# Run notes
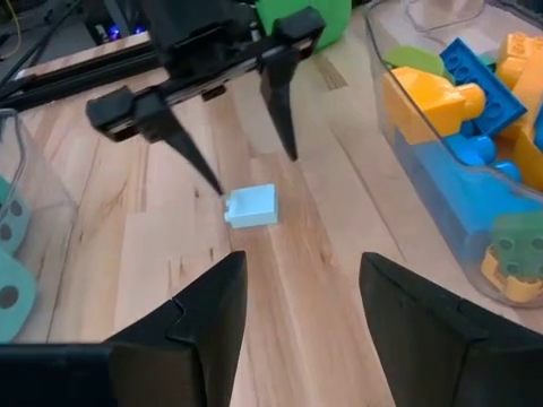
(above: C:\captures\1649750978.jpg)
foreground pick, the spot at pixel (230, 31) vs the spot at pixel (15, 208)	the spot at pixel (230, 31)
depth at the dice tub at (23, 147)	31.8cm
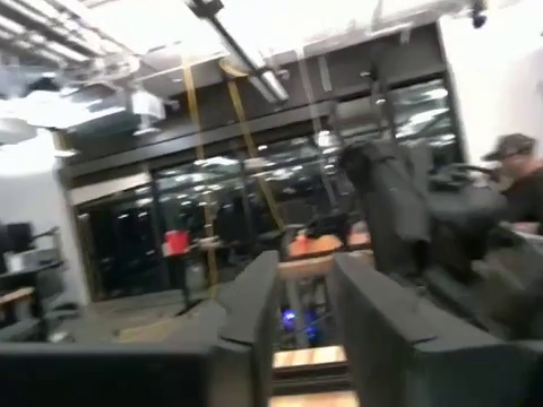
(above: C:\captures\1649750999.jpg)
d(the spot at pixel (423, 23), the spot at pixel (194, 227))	392.0cm
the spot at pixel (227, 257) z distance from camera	522.4cm
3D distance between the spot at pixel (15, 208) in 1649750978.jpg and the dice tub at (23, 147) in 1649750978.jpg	5.7cm
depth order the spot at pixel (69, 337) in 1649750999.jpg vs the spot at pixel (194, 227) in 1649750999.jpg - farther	the spot at pixel (194, 227) in 1649750999.jpg
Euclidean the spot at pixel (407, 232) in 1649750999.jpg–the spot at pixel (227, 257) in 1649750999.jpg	492.3cm
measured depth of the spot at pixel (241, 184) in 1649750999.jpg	505.0cm
